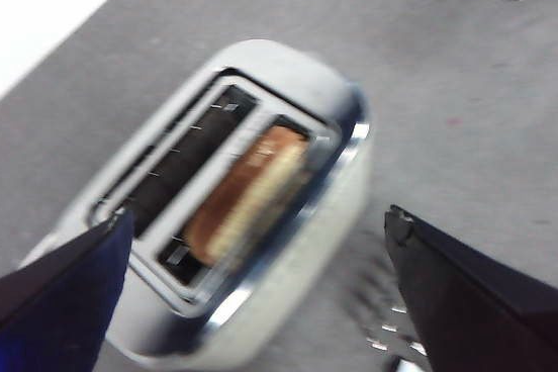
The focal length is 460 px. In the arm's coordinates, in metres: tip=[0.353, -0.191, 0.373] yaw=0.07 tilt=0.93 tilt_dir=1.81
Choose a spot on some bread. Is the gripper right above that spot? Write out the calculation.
Bread: pixel (248, 195)
Spot straight below the gripper: (350, 354)
Gap right in the image ~ -0.038 m
Gap up in the image ~ 0.068 m
Image right, in the arm's axes = (cos(yaw), sin(yaw)) = (cos(0.07), sin(0.07)) = (0.998, 0.070)
Image up, in the arm's axes = (-sin(yaw), cos(yaw)) = (-0.070, 0.998)
Move = gap right * image right + gap up * image up = -0.038 * (0.998, 0.070) + 0.068 * (-0.070, 0.998) = (-0.043, 0.065) m
Target = tip + move = (0.353, -0.191) + (-0.043, 0.065) = (0.310, -0.126) m
Length of the move = sqrt((-0.043)**2 + 0.065**2) = 0.078 m
Lined up (within 0.02 m)? 0.078 >= 0.02, so no
